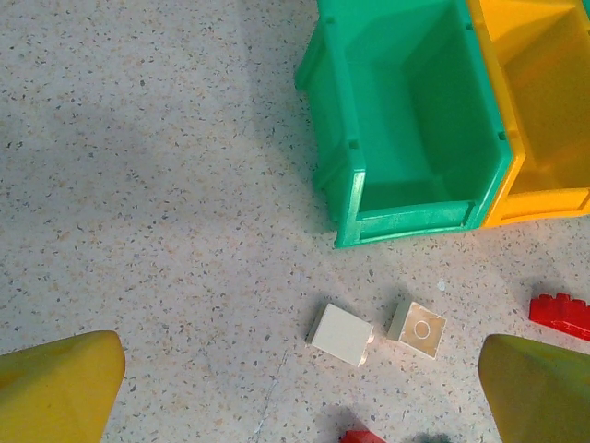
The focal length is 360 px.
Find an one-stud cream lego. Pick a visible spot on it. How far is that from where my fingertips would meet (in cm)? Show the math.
Where the fingertips would meet: pixel (299, 353), depth ≈ 9.3 cm
One-stud cream lego: pixel (338, 332), depth ≈ 25.2 cm
Ahead = object depth − fingertip depth = 25.2 − 9.3 = 15.9 cm
Right of the fingertips ≈ 3.0 cm
Down from the fingertips ≈ 4.4 cm
Distance = √(ahead² + right² + down²) = √(15.9² + 3.0² + 4.4²) = 16.8 cm
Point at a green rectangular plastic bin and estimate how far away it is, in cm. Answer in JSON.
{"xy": [415, 157], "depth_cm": 31.8}
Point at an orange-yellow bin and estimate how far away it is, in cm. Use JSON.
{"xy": [533, 41], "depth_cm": 33.2}
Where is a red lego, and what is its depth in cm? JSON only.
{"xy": [564, 314], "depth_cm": 28.4}
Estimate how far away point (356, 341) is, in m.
0.253
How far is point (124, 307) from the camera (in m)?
0.238
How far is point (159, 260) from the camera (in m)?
0.251
